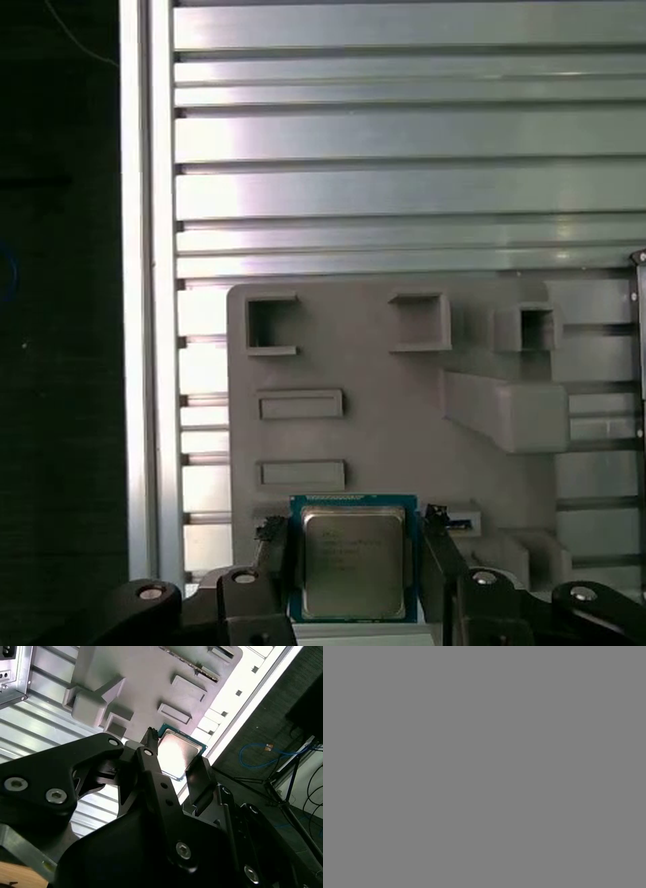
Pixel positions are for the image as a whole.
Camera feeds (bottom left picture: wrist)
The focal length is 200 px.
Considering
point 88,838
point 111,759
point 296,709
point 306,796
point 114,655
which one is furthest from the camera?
point 306,796

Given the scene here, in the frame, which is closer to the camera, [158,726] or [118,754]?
[118,754]

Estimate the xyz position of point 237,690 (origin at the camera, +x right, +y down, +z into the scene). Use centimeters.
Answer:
(12.4, -12.2, 32.4)

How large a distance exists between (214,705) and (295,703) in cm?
109.8

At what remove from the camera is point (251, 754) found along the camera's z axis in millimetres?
1343

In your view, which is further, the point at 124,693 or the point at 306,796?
the point at 306,796

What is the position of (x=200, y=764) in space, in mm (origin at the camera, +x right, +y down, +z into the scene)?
(31, -1, 157)

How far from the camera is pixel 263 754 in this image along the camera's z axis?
52.74 inches

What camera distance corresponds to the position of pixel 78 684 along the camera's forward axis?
31.9 cm

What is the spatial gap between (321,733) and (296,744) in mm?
345

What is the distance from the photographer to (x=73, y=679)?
12.41 inches

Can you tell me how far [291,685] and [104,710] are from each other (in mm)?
1256

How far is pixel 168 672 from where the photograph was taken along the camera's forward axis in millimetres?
306

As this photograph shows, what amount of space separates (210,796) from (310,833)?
74.04 inches

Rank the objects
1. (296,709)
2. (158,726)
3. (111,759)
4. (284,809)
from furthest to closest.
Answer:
(296,709), (284,809), (158,726), (111,759)

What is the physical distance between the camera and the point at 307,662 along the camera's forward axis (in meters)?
1.04

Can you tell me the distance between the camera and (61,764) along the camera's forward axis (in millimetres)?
80

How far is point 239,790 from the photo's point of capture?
4.838 ft

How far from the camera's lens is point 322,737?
95.6 cm

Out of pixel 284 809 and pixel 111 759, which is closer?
pixel 111 759

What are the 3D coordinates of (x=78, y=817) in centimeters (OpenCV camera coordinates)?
(-20.3, 12.7, 48.9)

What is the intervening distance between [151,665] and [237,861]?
0.979 ft

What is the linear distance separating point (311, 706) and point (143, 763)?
1.41 m
